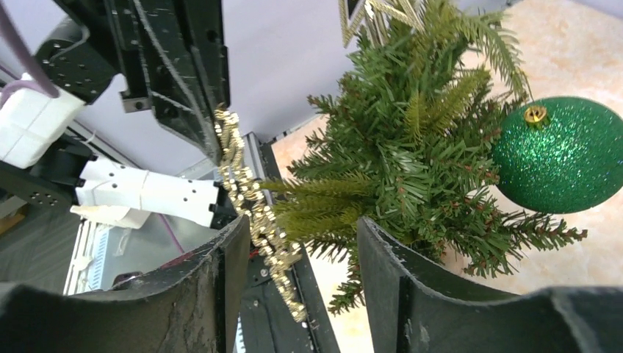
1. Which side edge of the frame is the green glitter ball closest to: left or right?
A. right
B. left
A
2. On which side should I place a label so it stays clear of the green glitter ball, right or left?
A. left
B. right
A
